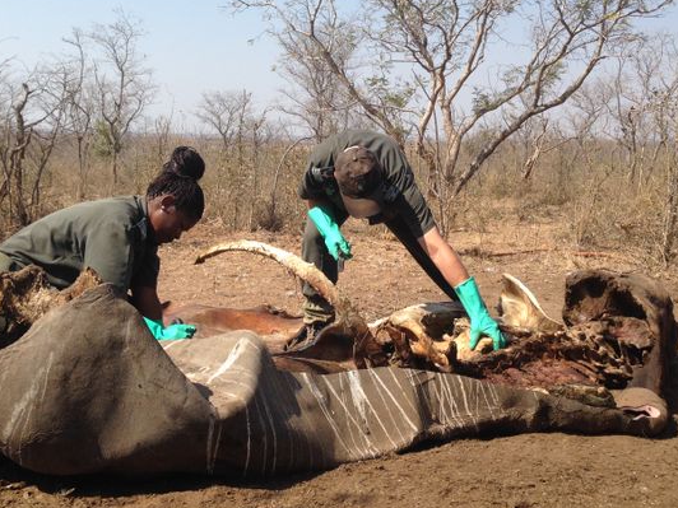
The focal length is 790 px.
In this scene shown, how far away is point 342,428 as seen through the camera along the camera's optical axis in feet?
9.76

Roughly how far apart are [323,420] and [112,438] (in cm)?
85

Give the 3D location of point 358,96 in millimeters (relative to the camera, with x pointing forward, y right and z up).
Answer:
(11136, 277, 2234)

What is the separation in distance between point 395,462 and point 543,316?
1.53 meters

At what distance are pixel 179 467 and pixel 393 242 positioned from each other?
8032mm

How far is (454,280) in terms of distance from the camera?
13.3ft

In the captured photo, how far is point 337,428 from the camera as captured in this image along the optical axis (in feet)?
9.71

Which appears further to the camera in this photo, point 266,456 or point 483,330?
point 483,330

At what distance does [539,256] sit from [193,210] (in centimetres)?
670

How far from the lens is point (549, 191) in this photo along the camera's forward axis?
17657 mm

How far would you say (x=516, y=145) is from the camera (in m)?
22.2

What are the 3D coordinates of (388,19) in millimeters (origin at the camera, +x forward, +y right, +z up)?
(10862, 673, 3229)

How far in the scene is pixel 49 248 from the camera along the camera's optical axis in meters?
3.53

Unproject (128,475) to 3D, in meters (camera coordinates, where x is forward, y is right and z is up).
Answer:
(2.58, -0.70, -0.74)

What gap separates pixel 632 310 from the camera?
4.07 metres

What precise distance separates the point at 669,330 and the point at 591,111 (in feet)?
65.6

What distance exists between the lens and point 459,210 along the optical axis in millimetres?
12100

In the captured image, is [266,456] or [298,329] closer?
[266,456]

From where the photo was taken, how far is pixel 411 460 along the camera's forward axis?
2.98 metres

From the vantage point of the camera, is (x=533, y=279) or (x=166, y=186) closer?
(x=166, y=186)

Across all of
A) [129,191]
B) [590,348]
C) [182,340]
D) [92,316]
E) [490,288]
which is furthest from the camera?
[129,191]

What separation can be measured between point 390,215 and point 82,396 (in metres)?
2.39

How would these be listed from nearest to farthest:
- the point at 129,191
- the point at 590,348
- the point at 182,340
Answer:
the point at 182,340, the point at 590,348, the point at 129,191
